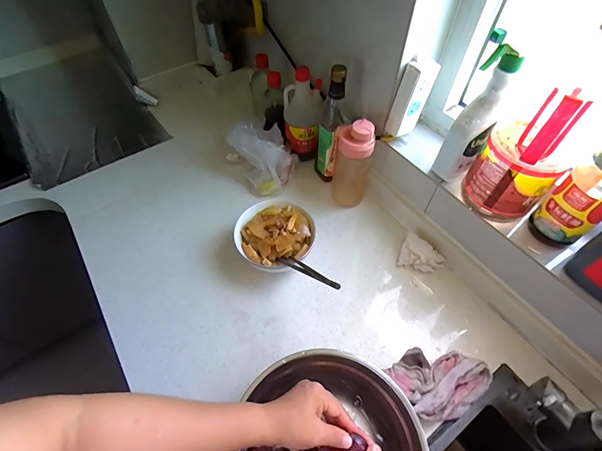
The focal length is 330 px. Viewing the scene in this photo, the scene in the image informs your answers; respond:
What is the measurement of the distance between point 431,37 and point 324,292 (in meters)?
0.471

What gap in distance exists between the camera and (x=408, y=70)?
0.541 m

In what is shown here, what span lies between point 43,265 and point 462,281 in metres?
1.158

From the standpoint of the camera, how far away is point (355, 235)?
2.276ft

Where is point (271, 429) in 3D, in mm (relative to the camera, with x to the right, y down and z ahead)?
(-33, 231, 369)

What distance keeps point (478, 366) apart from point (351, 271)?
10.18 inches

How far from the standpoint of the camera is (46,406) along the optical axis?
29.2cm

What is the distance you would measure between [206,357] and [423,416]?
1.159ft

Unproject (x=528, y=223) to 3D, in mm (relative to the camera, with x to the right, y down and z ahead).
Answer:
(367, -4, 529)

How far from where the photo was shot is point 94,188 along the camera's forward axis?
0.781 m

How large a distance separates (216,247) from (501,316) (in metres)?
0.558

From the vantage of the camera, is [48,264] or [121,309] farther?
[48,264]

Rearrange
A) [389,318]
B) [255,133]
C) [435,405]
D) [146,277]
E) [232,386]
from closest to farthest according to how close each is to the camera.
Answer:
[435,405] < [232,386] < [389,318] < [146,277] < [255,133]

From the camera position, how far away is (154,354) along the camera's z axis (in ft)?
1.838

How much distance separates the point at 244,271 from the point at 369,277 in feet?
0.801

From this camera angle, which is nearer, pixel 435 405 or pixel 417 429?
pixel 417 429

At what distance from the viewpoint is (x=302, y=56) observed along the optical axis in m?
0.715

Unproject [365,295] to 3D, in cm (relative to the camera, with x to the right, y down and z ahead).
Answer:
(12.0, 13.0, 61.0)

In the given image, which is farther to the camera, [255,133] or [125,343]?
[255,133]

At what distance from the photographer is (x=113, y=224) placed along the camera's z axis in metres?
0.725

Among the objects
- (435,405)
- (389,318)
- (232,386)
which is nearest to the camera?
(435,405)

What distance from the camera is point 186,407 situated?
0.348 m

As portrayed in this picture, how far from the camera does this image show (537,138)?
0.406 meters
